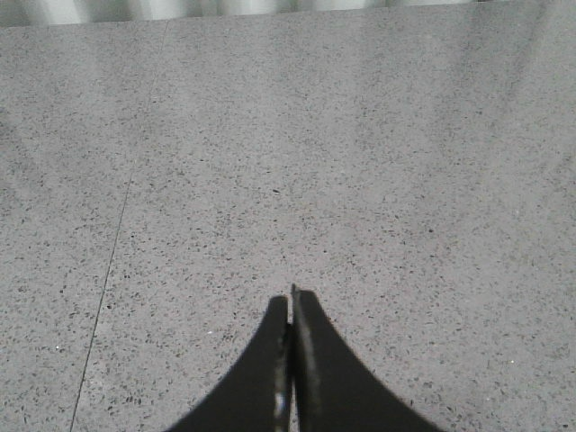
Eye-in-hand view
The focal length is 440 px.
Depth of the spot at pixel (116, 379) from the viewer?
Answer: 0.260 m
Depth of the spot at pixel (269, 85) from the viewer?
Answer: 0.491 m
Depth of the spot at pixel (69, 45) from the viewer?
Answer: 0.558 m
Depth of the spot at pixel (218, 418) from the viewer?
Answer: 0.064 m
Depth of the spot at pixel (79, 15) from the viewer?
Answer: 0.607 m
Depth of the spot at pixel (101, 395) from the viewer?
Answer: 0.253 m
